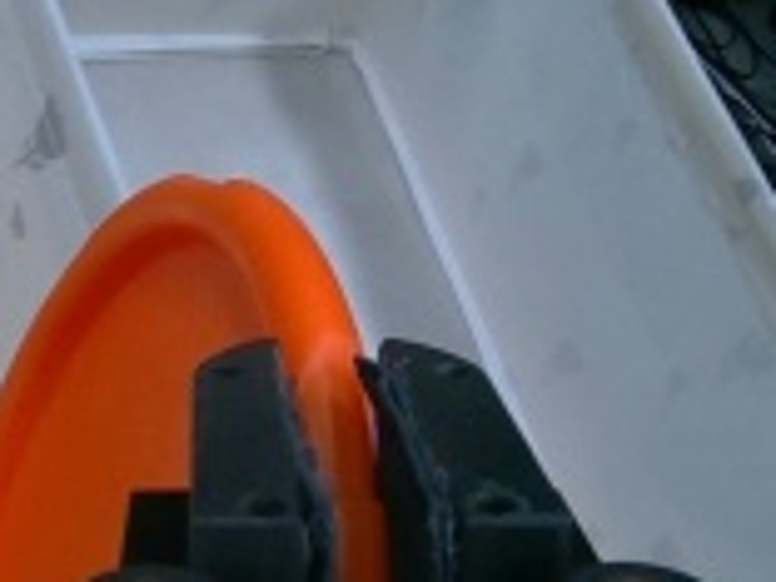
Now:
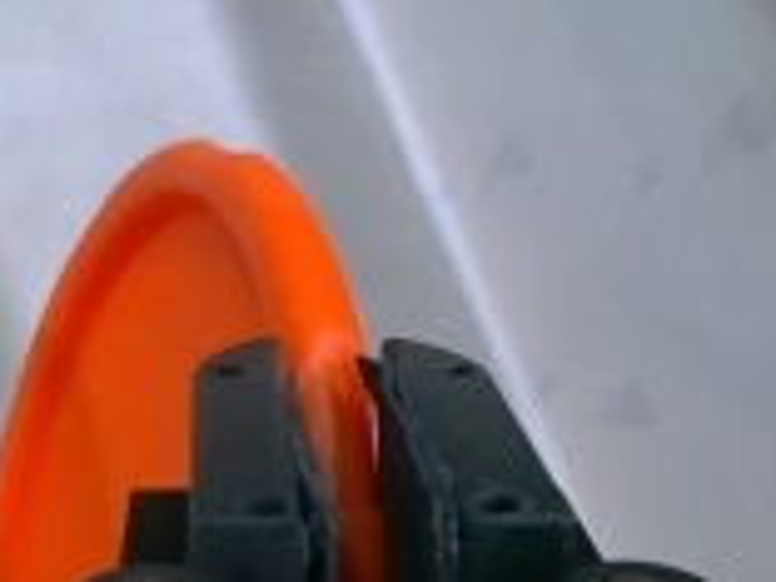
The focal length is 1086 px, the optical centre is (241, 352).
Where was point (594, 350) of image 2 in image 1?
[633, 510]
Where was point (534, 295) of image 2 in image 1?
[583, 465]
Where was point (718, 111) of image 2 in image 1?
[731, 342]
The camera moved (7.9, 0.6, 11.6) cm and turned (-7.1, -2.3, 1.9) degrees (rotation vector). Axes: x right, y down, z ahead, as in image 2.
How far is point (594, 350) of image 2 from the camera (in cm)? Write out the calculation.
Same point in image 1: (633, 510)
Lens distortion: small
With the camera's turn undone = (633, 510) rotated by (7.1, 2.3, -1.9) degrees = (682, 362)
Parallax in x = 682 - 594 = 88 px
Pixels from centre = 682 - 241 = 441 px
Depth = (focal length * move right - pixels from centre * move ahead) / parallax = (1086 * 7.9 - 441 * 11.6) / 88 = (8579.4 - 5115.6) / 88 = 3463.8 / 88 = 39.4 cm
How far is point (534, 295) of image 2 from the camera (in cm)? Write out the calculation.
Same point in image 1: (583, 465)
Lens distortion: small
With the camera's turn undone = (583, 465) rotated by (7.1, 2.3, -1.9) degrees = (631, 318)
Parallax in x = 631 - 534 = 97 px
Pixels from centre = 631 - 241 = 390 px
Depth = (focal length * move right - pixels from centre * move ahead) / parallax = (1086 * 7.9 - 390 * 11.6) / 97 = (8579.4 - 4524) / 97 = 4055.4 / 97 = 41.8 cm
